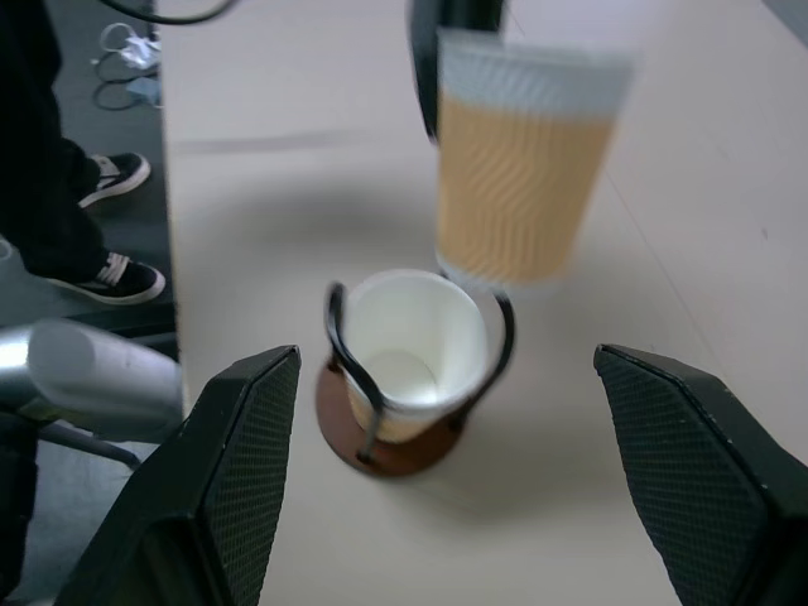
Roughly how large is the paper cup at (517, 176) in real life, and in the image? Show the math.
Actual size ≈ 8.9 cm
Edges: (501, 290), (537, 48)
Size in the image = √((537 − 501)² + (290 − 48)²) = 245 px
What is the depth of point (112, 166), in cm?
123.3
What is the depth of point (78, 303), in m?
1.124
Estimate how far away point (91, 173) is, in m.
1.171
